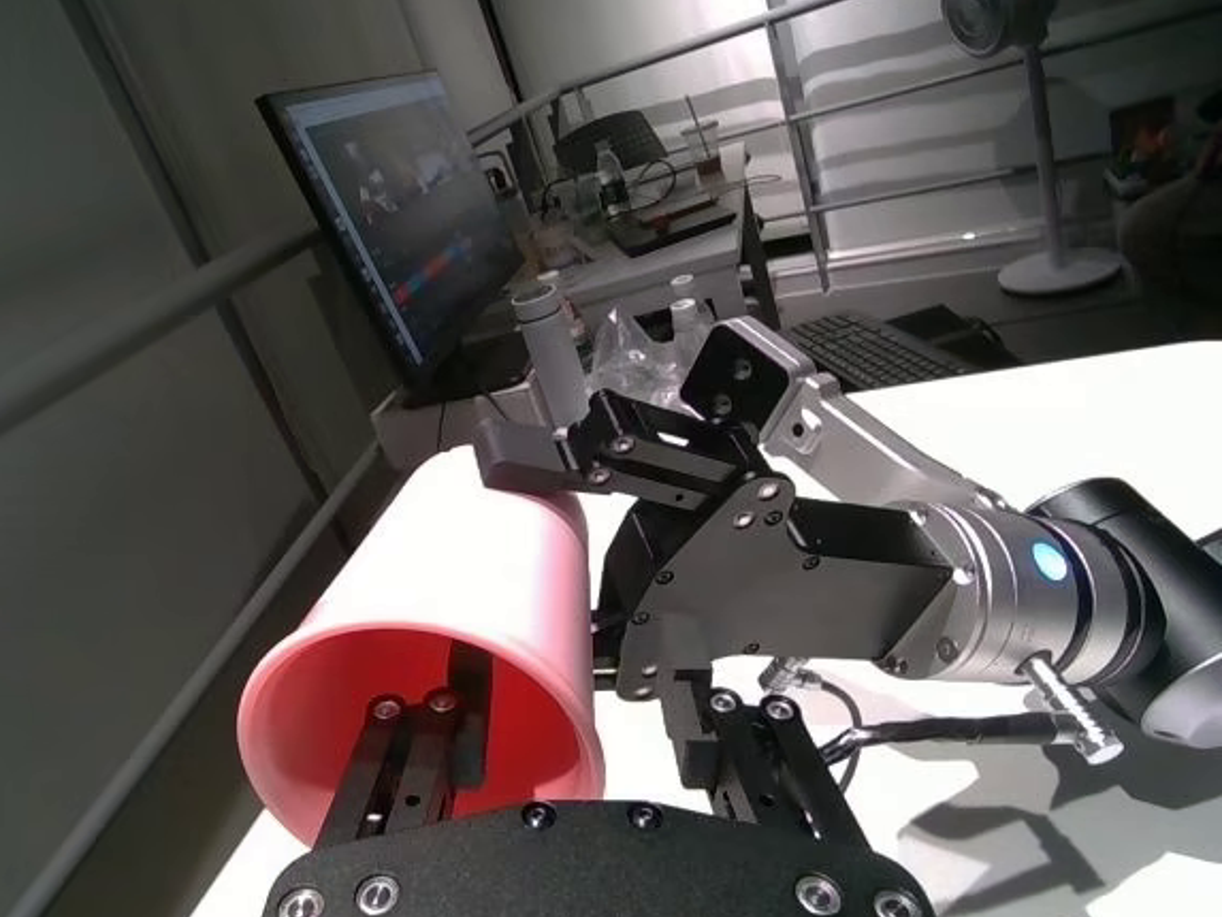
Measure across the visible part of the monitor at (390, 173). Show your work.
Physical size ~ 36.8 cm
Endpoints: (344, 83), (467, 322)
Size in the image = sqrt((467 - 344)**2 + (322 - 83)**2) = 269 px
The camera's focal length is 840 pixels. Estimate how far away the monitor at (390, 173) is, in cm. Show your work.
Distance from the camera = focal length * physical size / size in the image = 840 * 36.8 / 269 = 114.9 cm
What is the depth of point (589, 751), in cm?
14.8
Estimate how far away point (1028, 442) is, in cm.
54.9
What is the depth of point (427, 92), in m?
1.392
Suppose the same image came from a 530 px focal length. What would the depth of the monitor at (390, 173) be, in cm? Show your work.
Distance from the camera = focal length * physical size / size in the image = 530 * 36.8 / 269 = 72.5 cm
